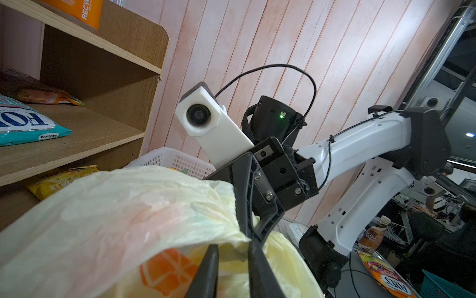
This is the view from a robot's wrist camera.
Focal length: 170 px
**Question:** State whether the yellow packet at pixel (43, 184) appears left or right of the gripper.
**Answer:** left

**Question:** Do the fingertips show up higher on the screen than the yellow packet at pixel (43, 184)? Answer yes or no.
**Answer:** no

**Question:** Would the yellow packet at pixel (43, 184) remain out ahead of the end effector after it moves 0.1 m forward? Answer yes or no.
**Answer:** yes

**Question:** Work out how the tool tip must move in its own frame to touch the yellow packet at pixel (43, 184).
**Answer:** left: 0.364 m; down: 0.106 m; forward: 0.208 m

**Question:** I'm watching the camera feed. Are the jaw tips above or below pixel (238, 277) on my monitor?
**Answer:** above

